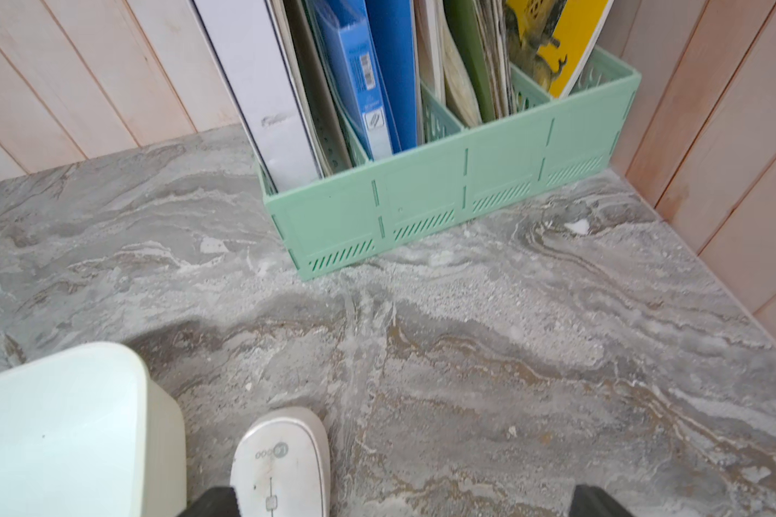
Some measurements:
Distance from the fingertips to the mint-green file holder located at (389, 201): 25 centimeters.
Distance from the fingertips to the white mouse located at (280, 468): 16 centimeters.
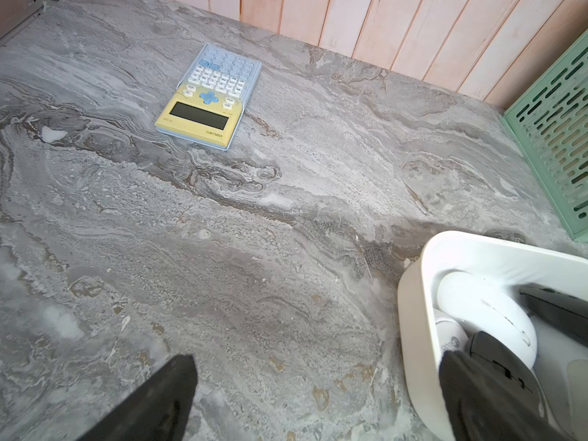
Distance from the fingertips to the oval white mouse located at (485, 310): 23 centimeters.
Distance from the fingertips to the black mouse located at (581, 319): 29 centimeters.
